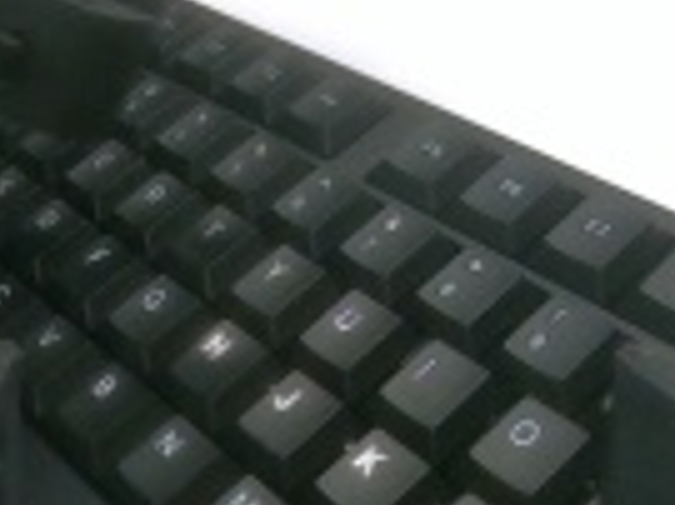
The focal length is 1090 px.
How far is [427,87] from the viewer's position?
0.877 ft

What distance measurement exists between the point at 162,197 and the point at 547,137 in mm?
86

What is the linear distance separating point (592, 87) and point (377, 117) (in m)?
0.06

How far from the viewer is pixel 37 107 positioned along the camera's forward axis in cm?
17.6

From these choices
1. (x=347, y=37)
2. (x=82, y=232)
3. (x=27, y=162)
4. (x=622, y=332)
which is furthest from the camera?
(x=347, y=37)

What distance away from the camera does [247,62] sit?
25.2 centimetres

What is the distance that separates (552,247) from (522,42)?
96mm

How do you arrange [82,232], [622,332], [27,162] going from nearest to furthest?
[622,332] → [82,232] → [27,162]

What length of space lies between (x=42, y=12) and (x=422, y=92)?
0.12 m

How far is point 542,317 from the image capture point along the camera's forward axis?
0.18 metres

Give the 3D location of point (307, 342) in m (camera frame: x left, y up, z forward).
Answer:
(0.006, -0.016, 0.187)

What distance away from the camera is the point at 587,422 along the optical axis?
0.17m

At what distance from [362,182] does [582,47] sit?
0.263 ft

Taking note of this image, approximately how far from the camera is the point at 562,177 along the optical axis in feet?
0.68

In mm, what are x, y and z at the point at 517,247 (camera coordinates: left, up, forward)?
(-31, 1, 197)

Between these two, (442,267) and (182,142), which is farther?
(182,142)

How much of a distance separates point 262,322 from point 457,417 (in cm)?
4.1

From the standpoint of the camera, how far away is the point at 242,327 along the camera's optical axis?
0.652 ft

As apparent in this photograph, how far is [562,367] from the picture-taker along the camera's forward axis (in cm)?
17.4

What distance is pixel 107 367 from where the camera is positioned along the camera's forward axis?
193mm

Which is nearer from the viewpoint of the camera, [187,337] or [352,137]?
[187,337]

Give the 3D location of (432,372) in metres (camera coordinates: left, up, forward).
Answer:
(-0.015, -0.020, 0.178)

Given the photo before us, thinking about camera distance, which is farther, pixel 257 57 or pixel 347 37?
pixel 347 37
